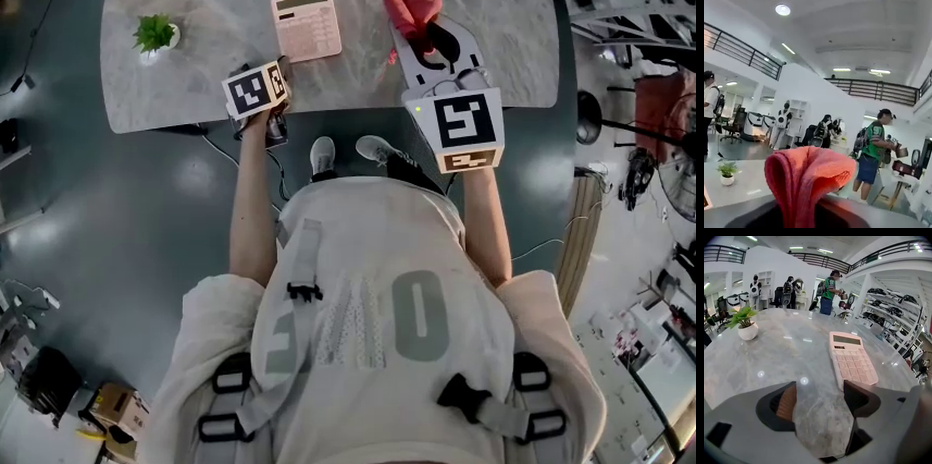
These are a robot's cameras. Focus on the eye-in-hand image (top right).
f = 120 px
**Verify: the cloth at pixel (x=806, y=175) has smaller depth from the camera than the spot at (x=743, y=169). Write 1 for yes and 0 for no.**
1

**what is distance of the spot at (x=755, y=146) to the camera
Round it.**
317 cm or so.

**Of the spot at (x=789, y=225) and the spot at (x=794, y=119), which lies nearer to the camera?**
Going with the spot at (x=789, y=225).

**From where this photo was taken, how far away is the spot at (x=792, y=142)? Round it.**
Maybe 364 cm.

